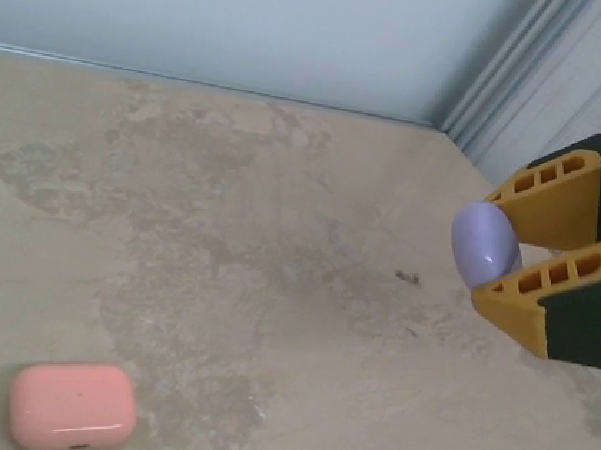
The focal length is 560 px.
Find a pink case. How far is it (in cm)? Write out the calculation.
Position in the image: (65, 407)
Edge pixels: (10, 407), (135, 407)
Size in the image = 135 - 10 = 125 px
Actual size ≈ 5.9 cm
Depth = focal length * actual size / size in the image = 560 * 5.9 / 125 = 26.4 cm
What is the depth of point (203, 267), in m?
0.414
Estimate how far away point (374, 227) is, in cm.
57.1
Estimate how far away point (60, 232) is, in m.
0.371
